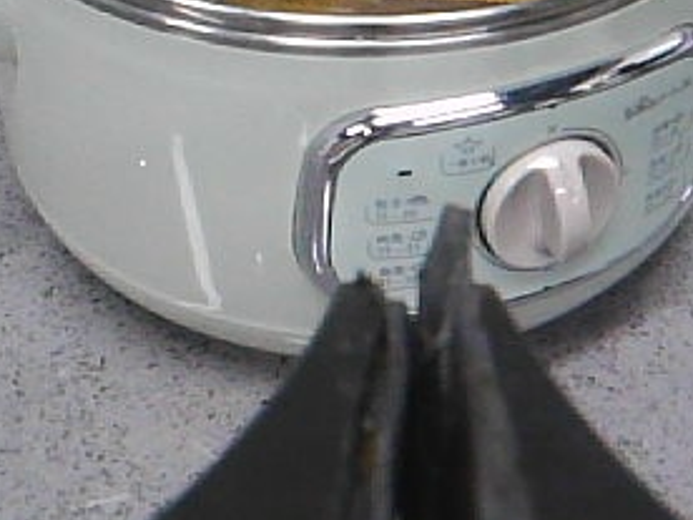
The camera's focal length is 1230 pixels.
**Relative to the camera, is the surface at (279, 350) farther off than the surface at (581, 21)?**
yes

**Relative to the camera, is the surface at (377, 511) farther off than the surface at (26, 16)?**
no

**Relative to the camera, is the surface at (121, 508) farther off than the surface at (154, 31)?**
yes

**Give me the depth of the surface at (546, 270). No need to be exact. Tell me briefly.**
The z-distance from the camera to the surface at (546, 270) is 33cm.

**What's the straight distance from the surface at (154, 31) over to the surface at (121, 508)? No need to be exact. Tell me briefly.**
The vector from the surface at (154, 31) to the surface at (121, 508) has a length of 14cm.

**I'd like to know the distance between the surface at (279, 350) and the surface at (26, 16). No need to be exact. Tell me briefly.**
Measured in 3D, the distance from the surface at (279, 350) to the surface at (26, 16) is 12cm.

